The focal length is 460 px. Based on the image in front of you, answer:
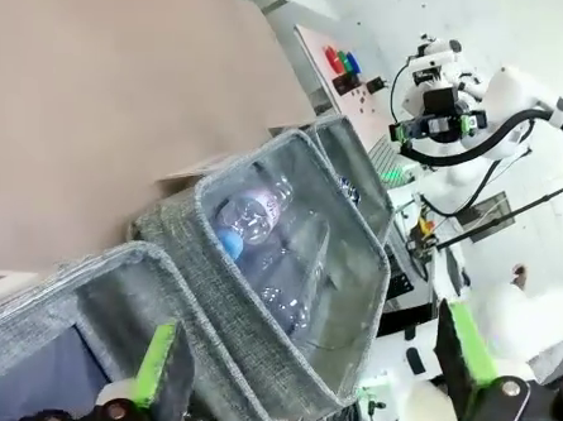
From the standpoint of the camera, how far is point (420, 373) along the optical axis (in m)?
0.832

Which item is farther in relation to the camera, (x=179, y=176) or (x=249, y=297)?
(x=179, y=176)

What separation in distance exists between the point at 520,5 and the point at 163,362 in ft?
11.652

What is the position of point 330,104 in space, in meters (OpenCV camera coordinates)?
(0.205, -0.445, 1.878)

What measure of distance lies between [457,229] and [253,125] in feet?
6.887

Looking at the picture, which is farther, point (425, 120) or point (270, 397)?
point (425, 120)

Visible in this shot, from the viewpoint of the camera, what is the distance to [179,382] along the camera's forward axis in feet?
0.407

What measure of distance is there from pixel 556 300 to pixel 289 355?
0.605m

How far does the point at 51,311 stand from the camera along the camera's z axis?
26.6 centimetres

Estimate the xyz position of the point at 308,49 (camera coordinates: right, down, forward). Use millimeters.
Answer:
(103, -635, 1738)

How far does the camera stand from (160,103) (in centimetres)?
48.5

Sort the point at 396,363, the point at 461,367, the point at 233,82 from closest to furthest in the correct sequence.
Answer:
1. the point at 461,367
2. the point at 233,82
3. the point at 396,363

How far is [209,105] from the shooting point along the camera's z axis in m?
0.584

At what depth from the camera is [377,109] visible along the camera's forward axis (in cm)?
246.9

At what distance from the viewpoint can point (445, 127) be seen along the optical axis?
0.724 m

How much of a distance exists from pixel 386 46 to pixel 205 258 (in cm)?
331.0

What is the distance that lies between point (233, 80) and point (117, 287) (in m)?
0.472

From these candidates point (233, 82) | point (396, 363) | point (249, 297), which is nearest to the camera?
point (249, 297)

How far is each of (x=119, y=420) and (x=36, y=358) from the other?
0.194 meters

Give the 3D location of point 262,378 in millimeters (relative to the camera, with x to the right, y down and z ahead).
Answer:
(-16, 132, 345)

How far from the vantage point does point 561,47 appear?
2788 millimetres

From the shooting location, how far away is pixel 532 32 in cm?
283.5

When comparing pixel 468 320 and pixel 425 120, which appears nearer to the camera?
pixel 468 320
